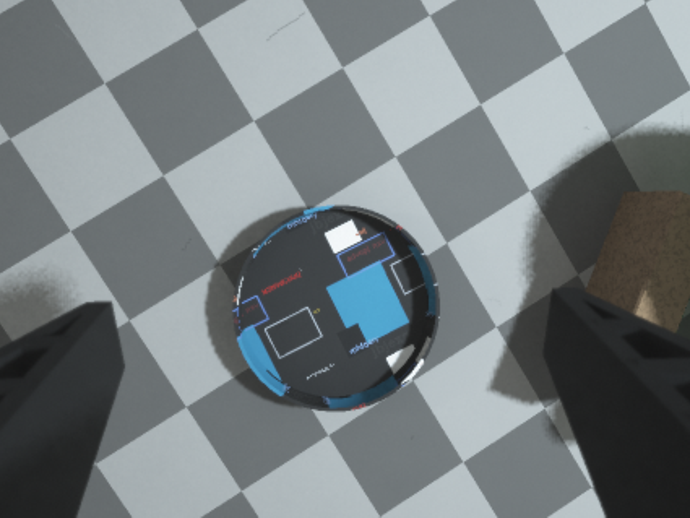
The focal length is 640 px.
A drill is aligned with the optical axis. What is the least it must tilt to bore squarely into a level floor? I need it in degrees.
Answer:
9
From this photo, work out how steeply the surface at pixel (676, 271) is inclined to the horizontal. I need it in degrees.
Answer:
0
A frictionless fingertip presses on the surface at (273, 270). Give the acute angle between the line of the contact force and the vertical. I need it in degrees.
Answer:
0
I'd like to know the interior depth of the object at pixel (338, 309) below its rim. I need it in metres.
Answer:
0.009
